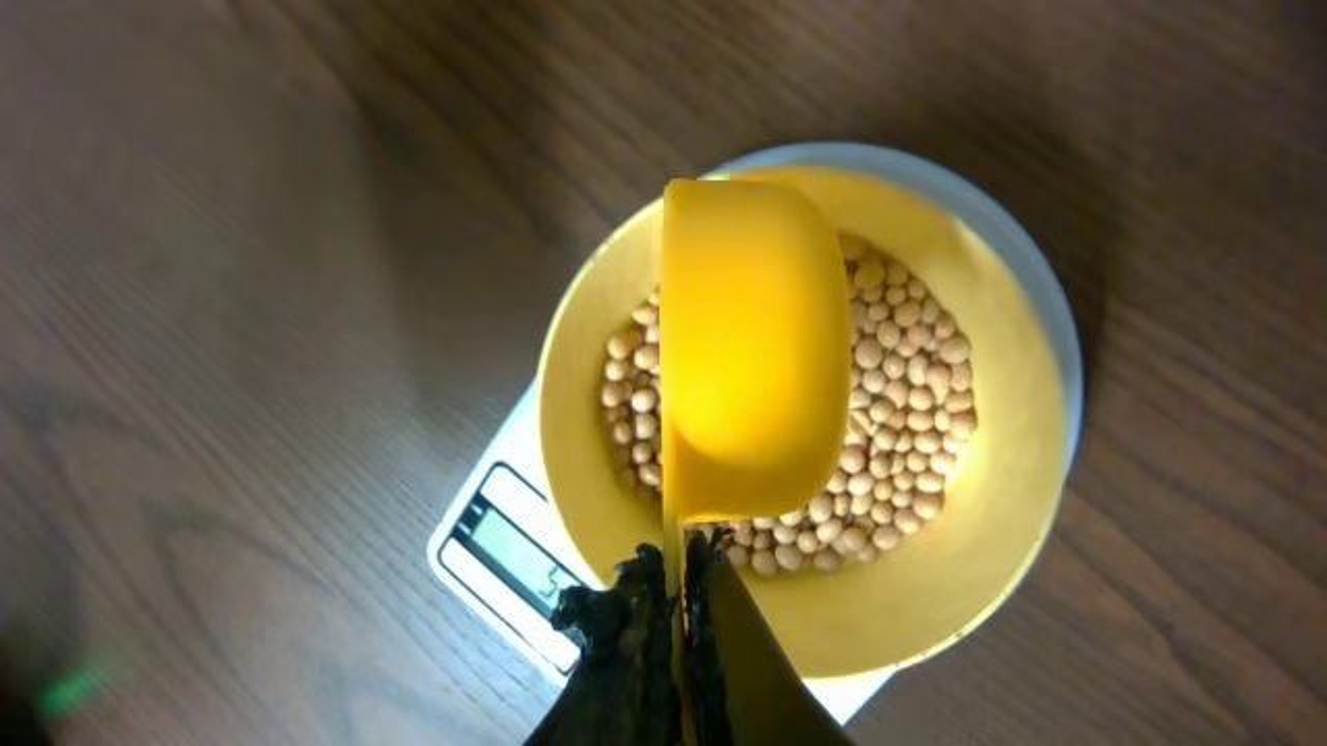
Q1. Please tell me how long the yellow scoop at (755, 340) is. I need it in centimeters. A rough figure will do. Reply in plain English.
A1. Physically, the yellow scoop at (755, 340) is about 5 cm in length.

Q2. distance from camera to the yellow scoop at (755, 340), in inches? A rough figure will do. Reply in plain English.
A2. The yellow scoop at (755, 340) has a depth from the camera of 4 in.

